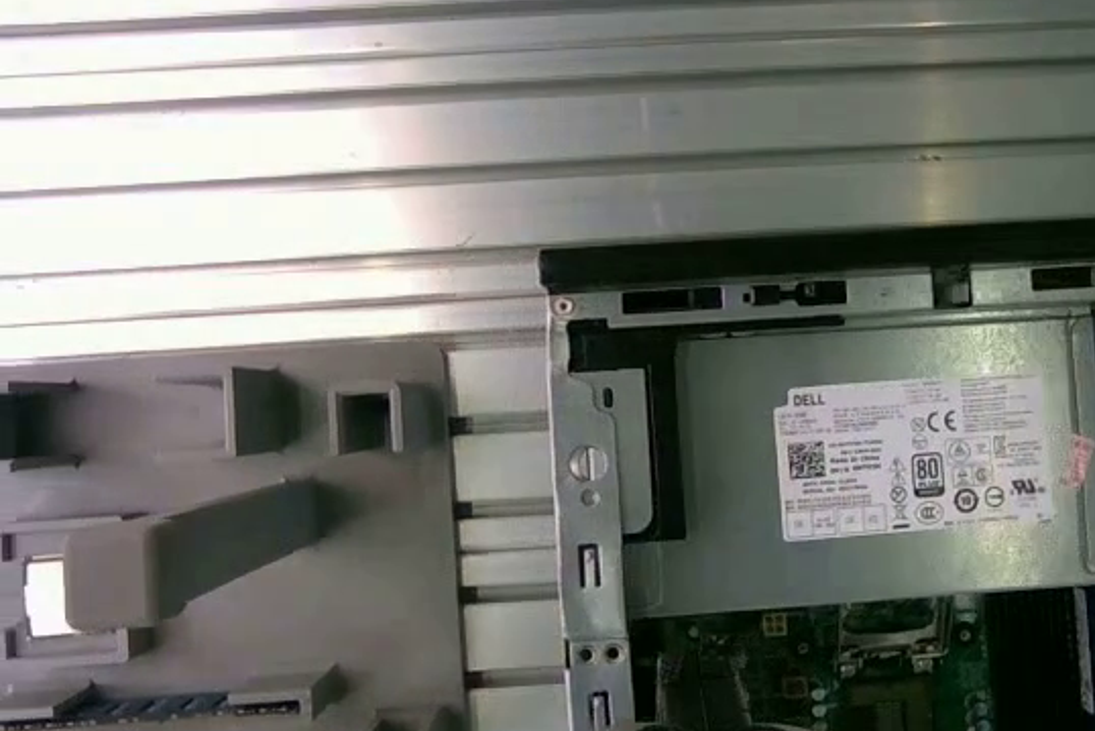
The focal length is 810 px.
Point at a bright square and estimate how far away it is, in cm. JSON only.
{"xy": [43, 595], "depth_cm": 35.2}
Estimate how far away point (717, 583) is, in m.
0.22
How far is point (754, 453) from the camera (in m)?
0.22
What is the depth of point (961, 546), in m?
0.23
